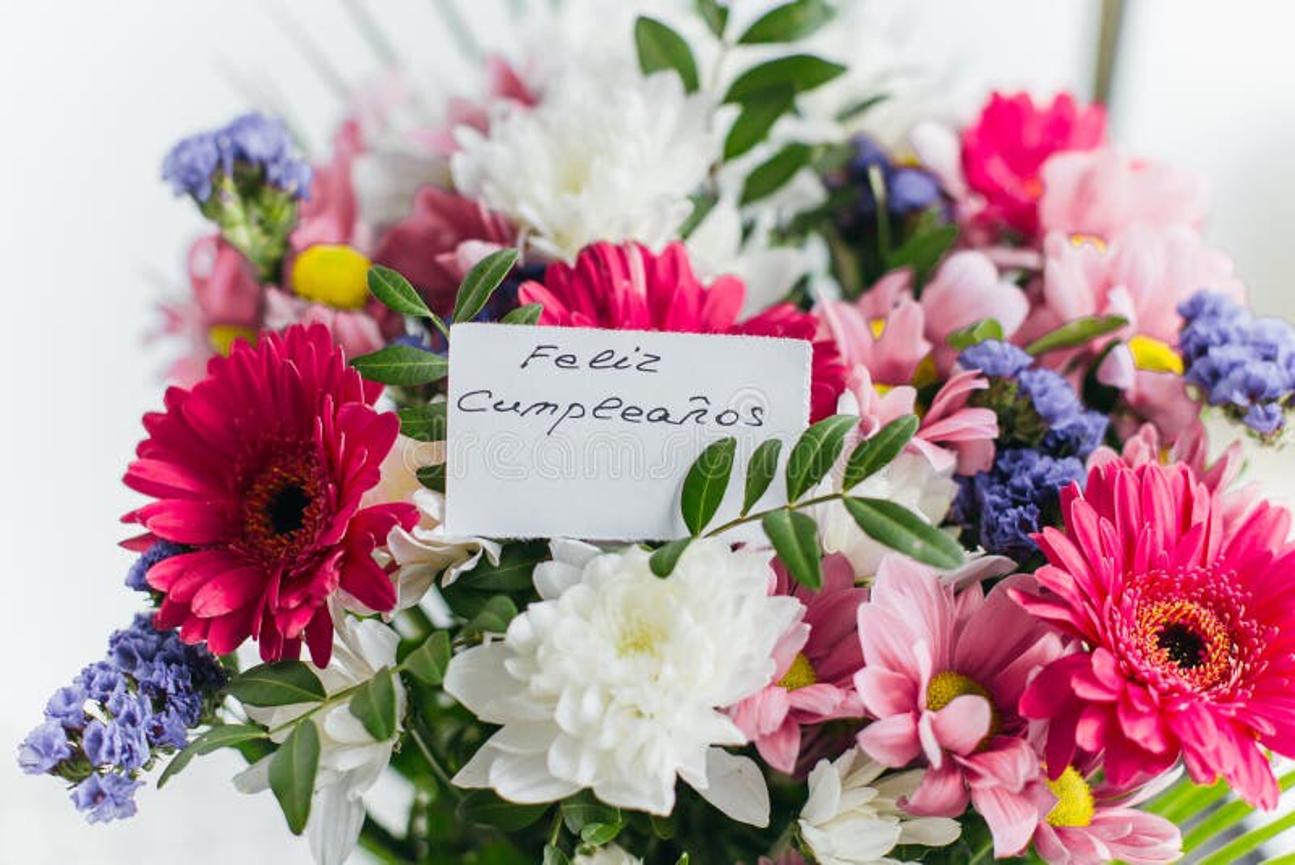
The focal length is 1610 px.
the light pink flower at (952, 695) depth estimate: 40 cm
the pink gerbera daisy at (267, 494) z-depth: 41 cm
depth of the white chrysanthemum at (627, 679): 37 cm
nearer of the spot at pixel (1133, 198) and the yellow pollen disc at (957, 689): the yellow pollen disc at (957, 689)
